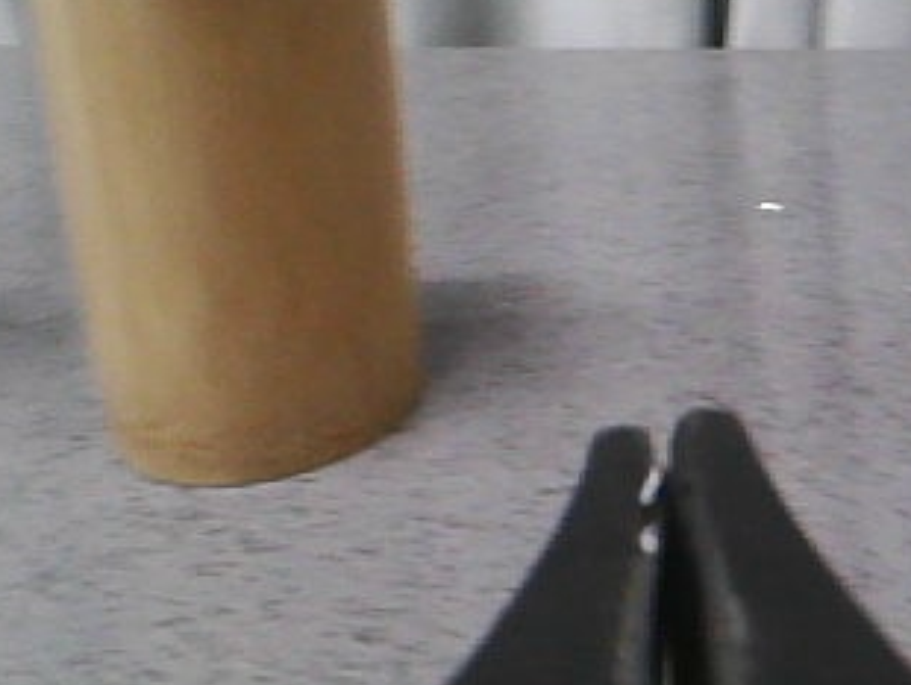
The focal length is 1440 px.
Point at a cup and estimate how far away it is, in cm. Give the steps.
Pixel: (213, 36)
Opposite edges: (65, 214), (402, 162)
Apparent span = √((402 − 65)² + (214 − 162)²) = 341 px
Physical span ≈ 7.7 cm
Distance = focal length × physical span ÷ apparent span = 1440 × 7.7 ÷ 341 = 32.5 cm
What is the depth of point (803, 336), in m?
0.407
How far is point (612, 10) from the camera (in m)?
0.700
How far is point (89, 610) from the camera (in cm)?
30.5
